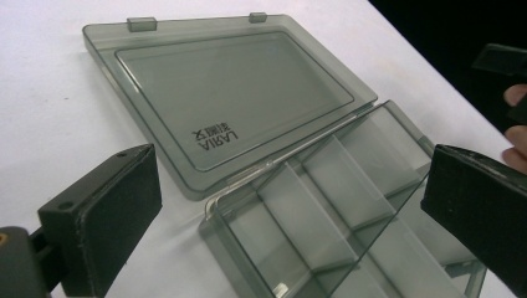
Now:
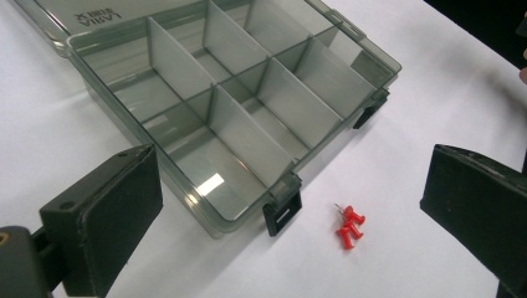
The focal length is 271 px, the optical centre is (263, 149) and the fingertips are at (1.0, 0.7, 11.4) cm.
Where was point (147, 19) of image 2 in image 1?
[282, 164]
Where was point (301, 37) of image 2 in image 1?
[406, 175]
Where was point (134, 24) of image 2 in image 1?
[267, 168]
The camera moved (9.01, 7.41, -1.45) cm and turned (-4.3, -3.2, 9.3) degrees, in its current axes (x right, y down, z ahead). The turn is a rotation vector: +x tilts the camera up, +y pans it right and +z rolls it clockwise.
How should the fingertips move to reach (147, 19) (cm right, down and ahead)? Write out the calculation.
Match in image 1: (282, 164)
Lens distortion: small
Without the rotation = (282, 164) rotated by (4.3, 3.2, -9.3) degrees = (298, 139)
Shift in x = 298 − 147 = 151 px
Pixels from centre = 298 − 263 = 35 px
Depth = (focal length × move right − pixels from centre × move ahead) ÷ shift = (271 × 9.01 − 35 × (-1.45)) ÷ 151 = (2441.71 − (-50.75)) ÷ 151 = 2492.46 ÷ 151 = 16.5 cm
Right of the camera ≈ -7.2 cm
Down from the camera ≈ -8.0 cm
Offset = (right, down, depth) − fingertips = (-7.2, -8.0, 16.5) − (1.0, 0.7, 11.4) = (-8.2, -8.7, 5.1) cm
Is that point where the fingertips would close? no
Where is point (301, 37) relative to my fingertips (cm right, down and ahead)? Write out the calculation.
Match in image 1: (406, 175)
Lens distortion: small
Without the rotation = (406, 175) rotated by (4.3, 3.2, -9.3) degrees = (426, 130)
Shift in x = 426 − 301 = 125 px
Pixels from centre = 426 − 263 = 163 px
Depth = (focal length × move right − pixels from centre × move ahead) ÷ shift = (271 × 9.01 − 163 × (-1.45)) ÷ 125 = (2441.71 − (-236.35)) ÷ 125 = 2678.06 ÷ 125 = 21.4 cm
Right of the camera = (x − centre x) × depth ÷ focal length = (301 − 263) × 21.4 ÷ 271 = 3.0 cm
Down from the camera = (y − centre y) × depth ÷ focal length = (37 − 149) × 21.4 ÷ 271 = -8.8 cm
Offset = (right, down, depth) − fingertips = (3.0, -8.8, 21.4) − (1.0, 0.7, 11.4) = (2.0, -9.5, 10.0) cm
Is that point where the fingertips would close? no
